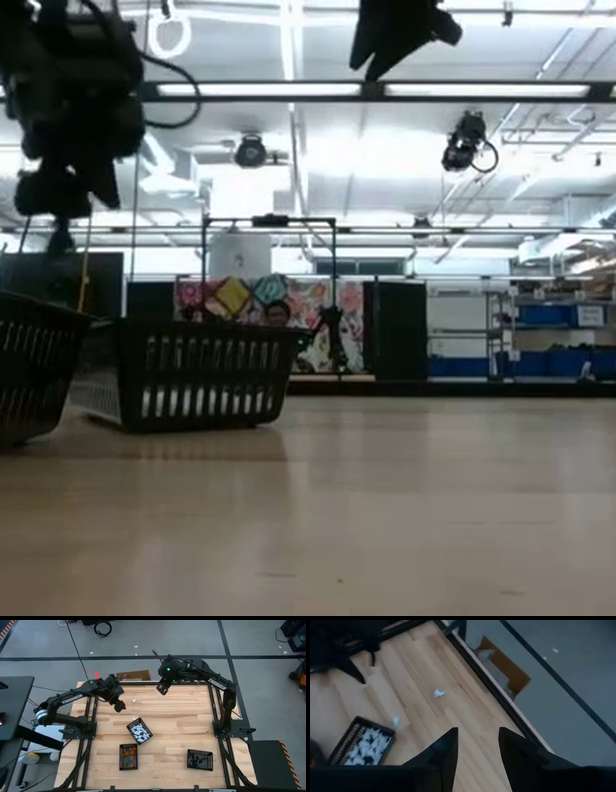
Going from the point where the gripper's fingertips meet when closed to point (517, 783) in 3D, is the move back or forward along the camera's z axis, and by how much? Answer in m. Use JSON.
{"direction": "back", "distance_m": 0.032}

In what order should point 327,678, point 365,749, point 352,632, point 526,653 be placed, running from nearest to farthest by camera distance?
point 352,632 → point 365,749 → point 327,678 → point 526,653

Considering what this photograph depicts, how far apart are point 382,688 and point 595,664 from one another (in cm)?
206.8

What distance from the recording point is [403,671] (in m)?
0.500

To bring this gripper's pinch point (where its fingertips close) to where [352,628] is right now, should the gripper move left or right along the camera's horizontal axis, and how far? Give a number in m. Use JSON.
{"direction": "left", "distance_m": 0.189}

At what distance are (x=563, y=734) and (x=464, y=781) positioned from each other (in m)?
1.283

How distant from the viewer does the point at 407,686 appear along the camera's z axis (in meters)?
0.483

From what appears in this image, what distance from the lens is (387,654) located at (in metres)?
0.516

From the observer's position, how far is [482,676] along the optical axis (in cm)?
50.2

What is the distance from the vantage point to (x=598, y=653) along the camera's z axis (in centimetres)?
170.1

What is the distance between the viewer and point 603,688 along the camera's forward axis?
1.557 m

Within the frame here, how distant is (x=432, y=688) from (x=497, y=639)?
4.551 feet

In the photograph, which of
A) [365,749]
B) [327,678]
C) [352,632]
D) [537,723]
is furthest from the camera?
[537,723]

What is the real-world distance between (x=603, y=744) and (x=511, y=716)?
1.438 metres

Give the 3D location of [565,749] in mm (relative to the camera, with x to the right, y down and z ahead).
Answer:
(861, 358, 1312)

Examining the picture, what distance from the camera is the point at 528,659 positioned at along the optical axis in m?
1.579

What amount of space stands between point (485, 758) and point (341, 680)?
1.609ft

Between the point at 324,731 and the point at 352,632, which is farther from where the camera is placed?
the point at 324,731

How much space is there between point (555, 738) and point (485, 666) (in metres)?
0.987

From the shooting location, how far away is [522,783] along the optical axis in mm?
72

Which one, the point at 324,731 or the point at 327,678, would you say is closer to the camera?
the point at 324,731

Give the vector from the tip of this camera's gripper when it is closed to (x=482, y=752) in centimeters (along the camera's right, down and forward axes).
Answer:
(4.2, 10.7, 32.5)

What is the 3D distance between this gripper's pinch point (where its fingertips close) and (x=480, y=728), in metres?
0.353

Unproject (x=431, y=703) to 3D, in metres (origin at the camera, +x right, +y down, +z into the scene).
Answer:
(-0.098, -0.012, 0.472)

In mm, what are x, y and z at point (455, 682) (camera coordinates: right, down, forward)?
(-28, -79, 501)

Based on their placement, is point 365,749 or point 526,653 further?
point 526,653

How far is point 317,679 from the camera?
468 millimetres
